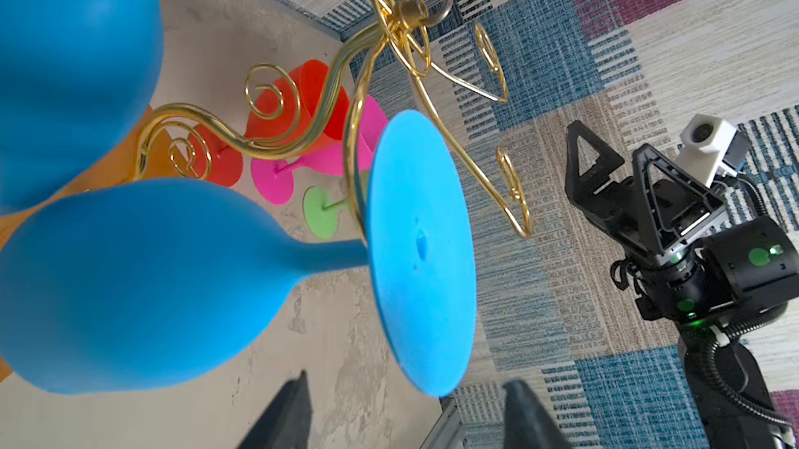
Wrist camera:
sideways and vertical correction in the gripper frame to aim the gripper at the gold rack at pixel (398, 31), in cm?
0.6 cm to the left, 5.2 cm up.
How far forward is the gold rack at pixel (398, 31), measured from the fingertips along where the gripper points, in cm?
14.5 cm.
